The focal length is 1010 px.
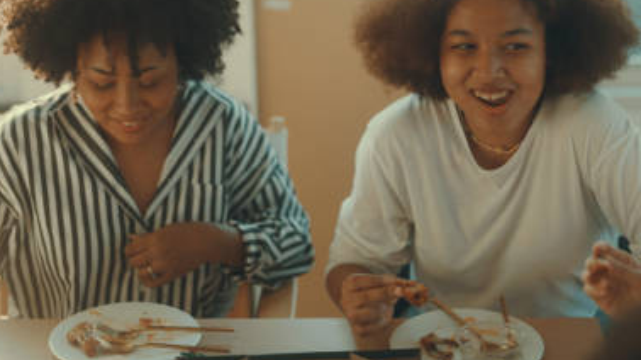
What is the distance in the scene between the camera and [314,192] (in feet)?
9.33

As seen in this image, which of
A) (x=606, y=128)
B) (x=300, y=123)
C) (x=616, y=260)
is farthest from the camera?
(x=300, y=123)

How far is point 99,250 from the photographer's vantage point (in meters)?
1.81

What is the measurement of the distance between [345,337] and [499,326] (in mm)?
239

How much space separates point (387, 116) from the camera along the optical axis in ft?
6.41

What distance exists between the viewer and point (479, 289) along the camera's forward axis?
1.91 m

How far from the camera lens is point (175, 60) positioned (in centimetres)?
180

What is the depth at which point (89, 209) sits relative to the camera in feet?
5.92

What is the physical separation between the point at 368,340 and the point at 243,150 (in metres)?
0.51

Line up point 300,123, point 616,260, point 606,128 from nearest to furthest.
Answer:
point 616,260 < point 606,128 < point 300,123

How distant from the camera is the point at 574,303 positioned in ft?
6.16

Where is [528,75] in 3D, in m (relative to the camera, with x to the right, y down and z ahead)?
(0.37, -0.19, 1.80)

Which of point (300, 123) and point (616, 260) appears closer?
point (616, 260)

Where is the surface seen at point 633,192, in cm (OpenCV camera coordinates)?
(55, 2, 178)

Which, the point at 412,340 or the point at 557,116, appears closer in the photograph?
the point at 412,340

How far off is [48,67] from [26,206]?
253 millimetres

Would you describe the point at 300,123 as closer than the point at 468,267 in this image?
No

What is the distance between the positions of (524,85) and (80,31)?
79cm

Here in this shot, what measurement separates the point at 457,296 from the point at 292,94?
107 centimetres

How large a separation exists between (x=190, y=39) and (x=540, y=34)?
63 centimetres

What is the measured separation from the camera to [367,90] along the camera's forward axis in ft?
9.14

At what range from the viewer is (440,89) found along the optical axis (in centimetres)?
196

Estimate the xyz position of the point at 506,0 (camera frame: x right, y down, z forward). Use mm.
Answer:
(333, -321, 1802)
